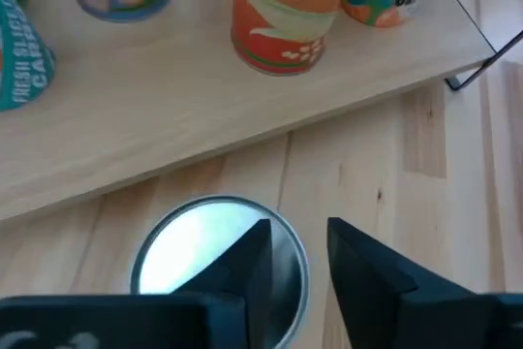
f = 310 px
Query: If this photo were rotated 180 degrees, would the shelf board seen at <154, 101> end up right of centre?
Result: yes
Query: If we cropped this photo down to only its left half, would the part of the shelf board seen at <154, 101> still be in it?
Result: yes
